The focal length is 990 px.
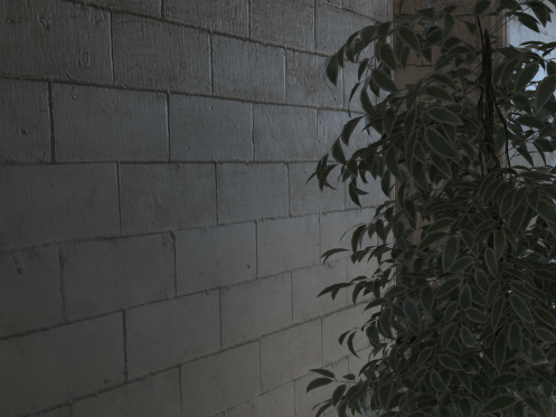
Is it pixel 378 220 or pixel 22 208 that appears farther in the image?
pixel 378 220

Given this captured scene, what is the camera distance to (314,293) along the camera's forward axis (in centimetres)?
259

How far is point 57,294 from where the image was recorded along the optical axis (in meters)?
1.72

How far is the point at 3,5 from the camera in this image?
162 centimetres

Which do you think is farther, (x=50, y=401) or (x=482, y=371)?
(x=482, y=371)

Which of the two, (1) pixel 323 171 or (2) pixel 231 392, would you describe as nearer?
(1) pixel 323 171

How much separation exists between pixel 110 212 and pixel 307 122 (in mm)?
835

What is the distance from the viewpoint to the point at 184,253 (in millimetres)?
2055

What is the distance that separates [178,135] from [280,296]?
22.1 inches

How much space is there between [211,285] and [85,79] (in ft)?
1.83

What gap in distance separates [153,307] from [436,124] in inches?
25.9

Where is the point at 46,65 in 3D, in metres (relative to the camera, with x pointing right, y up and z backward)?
(-0.38, 0.23, -1.71)

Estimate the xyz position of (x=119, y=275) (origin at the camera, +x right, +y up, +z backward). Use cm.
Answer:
(-29, -13, -187)

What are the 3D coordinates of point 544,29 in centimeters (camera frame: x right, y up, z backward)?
(132, 89, -488)

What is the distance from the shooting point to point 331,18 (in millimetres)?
2687

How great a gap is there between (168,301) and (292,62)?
0.77 m

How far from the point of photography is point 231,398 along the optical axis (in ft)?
7.26

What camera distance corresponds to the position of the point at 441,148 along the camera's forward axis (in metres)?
1.71

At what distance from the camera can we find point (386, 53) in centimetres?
179

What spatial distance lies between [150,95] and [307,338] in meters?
0.87

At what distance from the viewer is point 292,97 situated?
97.8 inches

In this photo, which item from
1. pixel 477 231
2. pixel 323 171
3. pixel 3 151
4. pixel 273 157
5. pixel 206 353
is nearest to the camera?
pixel 3 151

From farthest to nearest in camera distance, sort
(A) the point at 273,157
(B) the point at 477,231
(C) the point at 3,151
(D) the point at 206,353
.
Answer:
(A) the point at 273,157, (D) the point at 206,353, (B) the point at 477,231, (C) the point at 3,151
